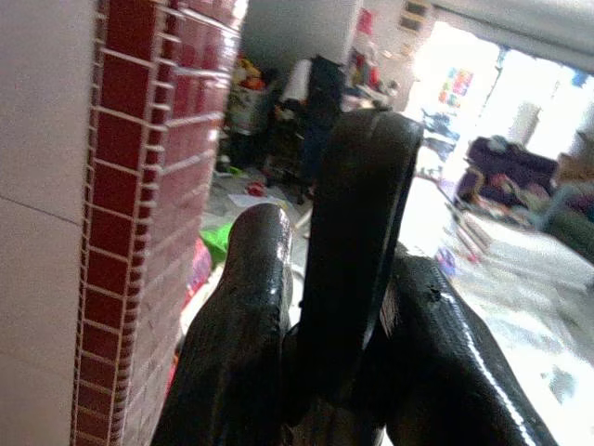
point (123, 251) depth value: 0.39 m
point (133, 191) depth value: 0.37 m
point (73, 426) depth value: 0.52 m
point (126, 378) depth value: 0.47 m
